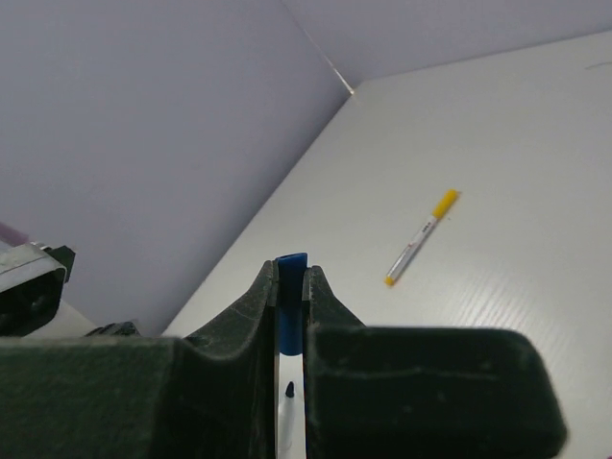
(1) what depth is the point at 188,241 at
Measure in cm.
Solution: about 77.8 cm
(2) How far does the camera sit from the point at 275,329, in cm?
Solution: about 10.8 cm
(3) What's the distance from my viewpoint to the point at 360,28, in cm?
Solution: about 73.0 cm
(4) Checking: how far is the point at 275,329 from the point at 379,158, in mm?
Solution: about 547 mm
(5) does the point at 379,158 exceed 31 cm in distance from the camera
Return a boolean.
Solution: true
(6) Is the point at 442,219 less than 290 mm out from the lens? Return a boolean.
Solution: false
